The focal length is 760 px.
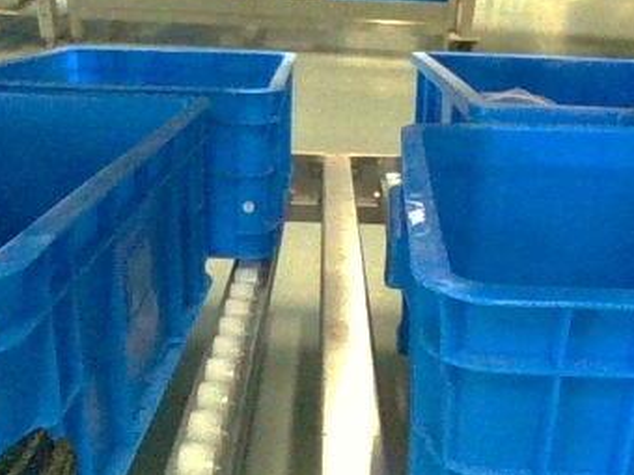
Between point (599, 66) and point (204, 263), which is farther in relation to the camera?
point (599, 66)

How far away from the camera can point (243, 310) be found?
0.65 meters

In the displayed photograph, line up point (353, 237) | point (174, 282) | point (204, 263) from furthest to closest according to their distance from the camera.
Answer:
point (353, 237), point (204, 263), point (174, 282)

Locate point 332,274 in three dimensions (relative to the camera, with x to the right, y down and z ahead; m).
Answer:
(0.015, 0.036, 0.713)

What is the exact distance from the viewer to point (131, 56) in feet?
3.54

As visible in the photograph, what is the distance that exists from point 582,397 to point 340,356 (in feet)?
1.02

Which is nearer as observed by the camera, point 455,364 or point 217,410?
point 455,364

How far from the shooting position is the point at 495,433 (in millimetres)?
267

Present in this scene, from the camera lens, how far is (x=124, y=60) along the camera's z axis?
108.1 centimetres

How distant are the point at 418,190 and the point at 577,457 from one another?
17.2cm

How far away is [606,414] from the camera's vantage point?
0.26 metres

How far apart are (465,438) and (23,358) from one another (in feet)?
0.54

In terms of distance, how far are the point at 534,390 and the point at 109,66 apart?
953 mm

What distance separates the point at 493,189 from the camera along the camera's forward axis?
22.59 inches

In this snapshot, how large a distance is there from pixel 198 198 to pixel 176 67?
52.2 cm

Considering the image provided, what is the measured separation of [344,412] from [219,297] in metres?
0.29

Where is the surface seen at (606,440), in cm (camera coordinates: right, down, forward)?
(10.3, 7.2, 26.2)

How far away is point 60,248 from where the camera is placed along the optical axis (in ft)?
0.98

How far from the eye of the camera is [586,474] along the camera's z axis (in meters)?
0.27

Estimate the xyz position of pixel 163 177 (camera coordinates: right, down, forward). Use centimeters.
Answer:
(-9.7, -3.7, 48.3)

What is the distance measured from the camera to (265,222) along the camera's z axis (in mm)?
718

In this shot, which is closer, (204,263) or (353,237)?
(204,263)

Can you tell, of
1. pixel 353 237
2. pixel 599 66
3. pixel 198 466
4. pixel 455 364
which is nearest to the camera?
pixel 455 364
